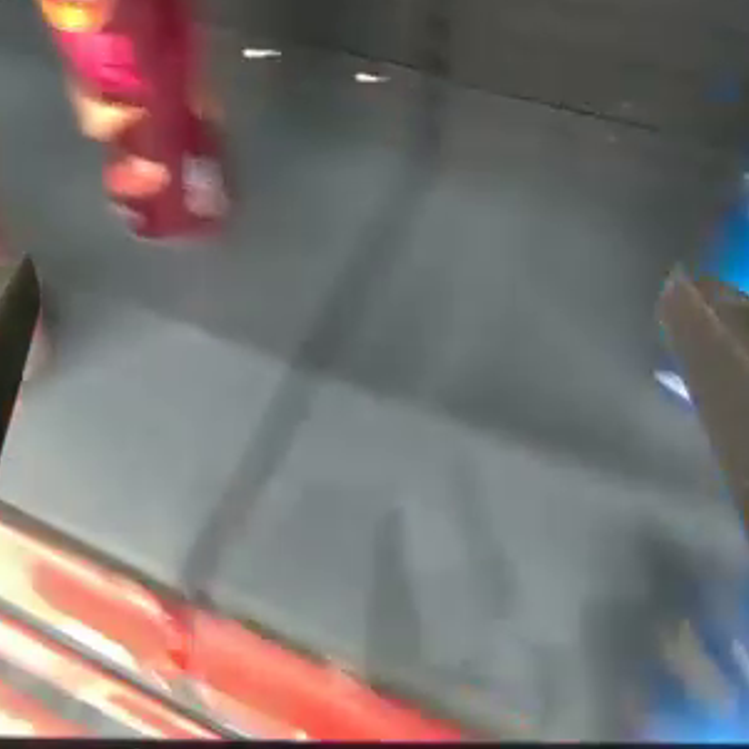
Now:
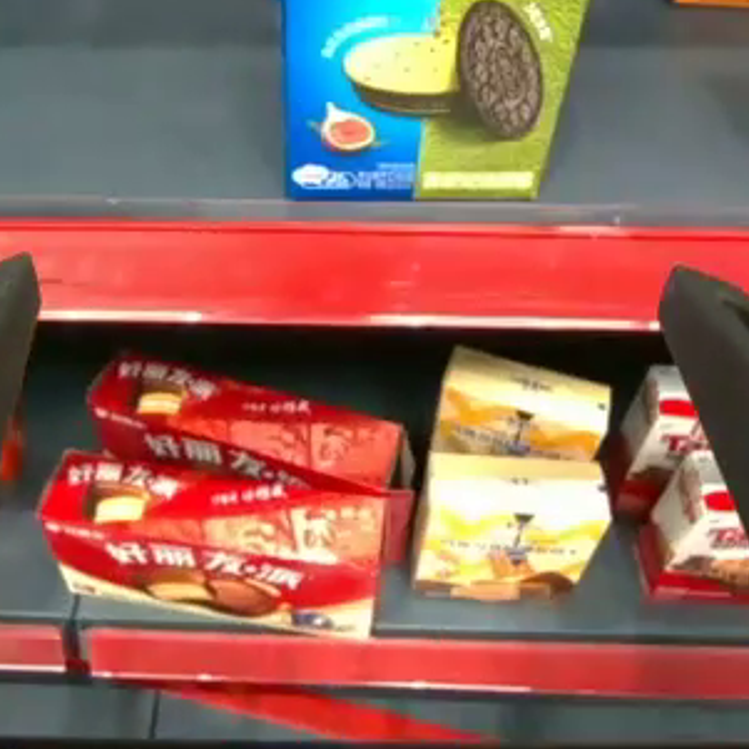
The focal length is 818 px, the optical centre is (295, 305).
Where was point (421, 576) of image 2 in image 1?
out of view
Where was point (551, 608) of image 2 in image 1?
out of view
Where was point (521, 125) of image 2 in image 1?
out of view
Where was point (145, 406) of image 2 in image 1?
hidden
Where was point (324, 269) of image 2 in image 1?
out of view
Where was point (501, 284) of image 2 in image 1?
out of view
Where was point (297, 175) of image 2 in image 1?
out of view
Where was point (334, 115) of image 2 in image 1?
out of view
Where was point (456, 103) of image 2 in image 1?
out of view
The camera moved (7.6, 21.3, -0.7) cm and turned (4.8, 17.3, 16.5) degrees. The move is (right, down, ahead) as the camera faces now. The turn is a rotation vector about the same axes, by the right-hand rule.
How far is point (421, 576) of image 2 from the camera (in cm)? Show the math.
Match in image 1: out of view, so can't triangulate
Estimated depth ≈ 59.1 cm
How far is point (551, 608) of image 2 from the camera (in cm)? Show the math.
Match in image 1: out of view, so can't triangulate
Estimated depth ≈ 61.1 cm
